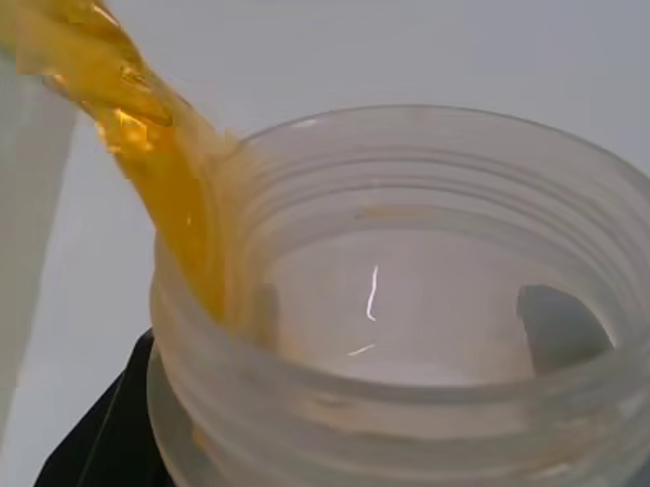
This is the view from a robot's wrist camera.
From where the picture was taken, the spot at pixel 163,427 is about 6.8 cm away.
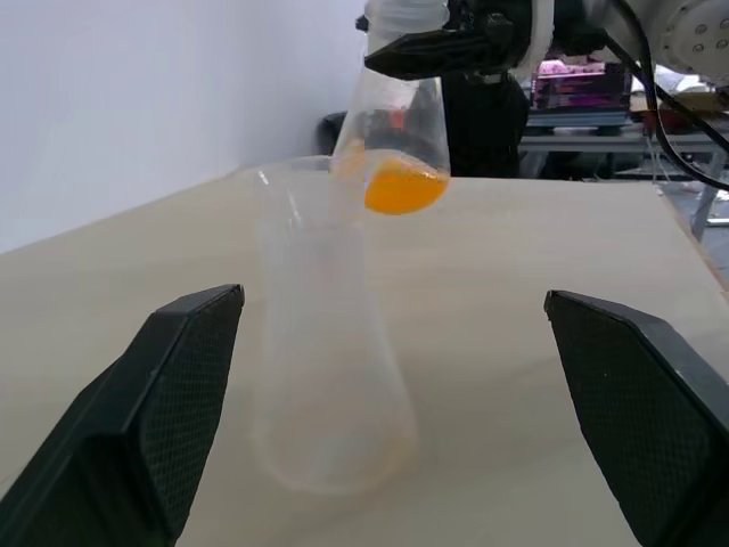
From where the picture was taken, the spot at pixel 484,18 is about 24.5 cm away.
